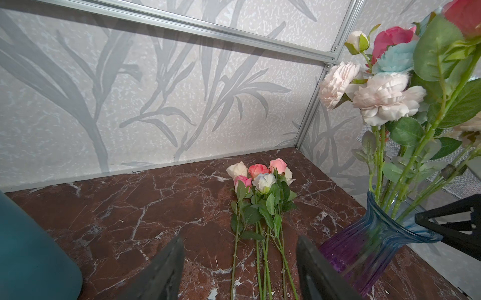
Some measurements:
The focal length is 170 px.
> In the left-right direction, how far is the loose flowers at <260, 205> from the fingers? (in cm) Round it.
6 centimetres to the right, more or less.
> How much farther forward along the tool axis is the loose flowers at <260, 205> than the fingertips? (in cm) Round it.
Close to 29 centimetres.
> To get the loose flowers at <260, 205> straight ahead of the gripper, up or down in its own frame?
Shift down.
